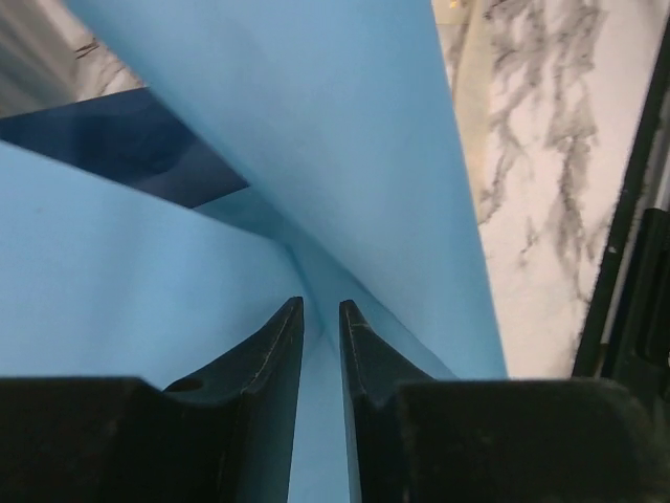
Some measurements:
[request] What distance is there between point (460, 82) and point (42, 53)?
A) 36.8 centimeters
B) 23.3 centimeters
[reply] B)
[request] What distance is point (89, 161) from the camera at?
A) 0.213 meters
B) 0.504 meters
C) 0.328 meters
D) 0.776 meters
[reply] A)
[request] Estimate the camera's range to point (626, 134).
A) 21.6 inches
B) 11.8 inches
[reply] B)
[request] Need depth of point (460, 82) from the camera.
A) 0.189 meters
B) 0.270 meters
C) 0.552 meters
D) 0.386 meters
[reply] B)
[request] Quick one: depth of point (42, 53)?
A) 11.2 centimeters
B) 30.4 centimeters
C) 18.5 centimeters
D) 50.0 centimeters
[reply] C)
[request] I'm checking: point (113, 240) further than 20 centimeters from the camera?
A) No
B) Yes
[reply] A)
